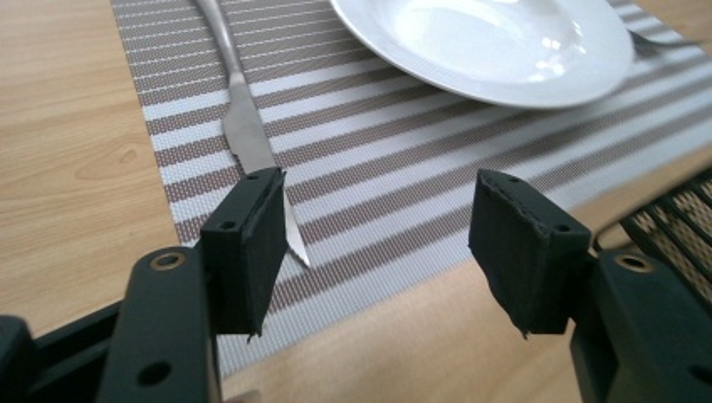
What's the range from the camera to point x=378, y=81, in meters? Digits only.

0.24

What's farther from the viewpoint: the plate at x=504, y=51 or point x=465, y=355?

plate at x=504, y=51

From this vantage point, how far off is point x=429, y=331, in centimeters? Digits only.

15

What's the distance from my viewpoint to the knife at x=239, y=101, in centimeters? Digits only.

21

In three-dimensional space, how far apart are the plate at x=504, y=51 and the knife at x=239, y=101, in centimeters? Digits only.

19

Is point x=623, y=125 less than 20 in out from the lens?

Yes

